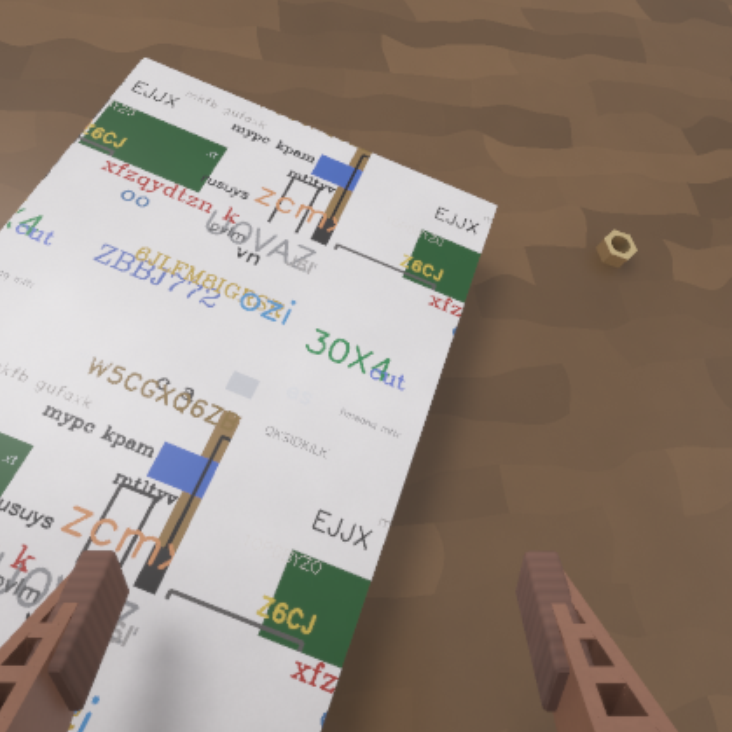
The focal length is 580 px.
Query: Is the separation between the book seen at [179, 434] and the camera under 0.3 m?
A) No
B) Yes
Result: B) Yes
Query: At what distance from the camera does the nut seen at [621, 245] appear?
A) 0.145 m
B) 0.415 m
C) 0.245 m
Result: C) 0.245 m
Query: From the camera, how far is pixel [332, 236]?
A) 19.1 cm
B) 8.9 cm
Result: A) 19.1 cm
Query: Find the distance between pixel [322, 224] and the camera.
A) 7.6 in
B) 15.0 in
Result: A) 7.6 in
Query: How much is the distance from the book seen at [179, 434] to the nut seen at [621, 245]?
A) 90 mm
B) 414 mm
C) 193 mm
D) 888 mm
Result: C) 193 mm
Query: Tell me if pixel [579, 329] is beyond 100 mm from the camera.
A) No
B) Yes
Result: B) Yes
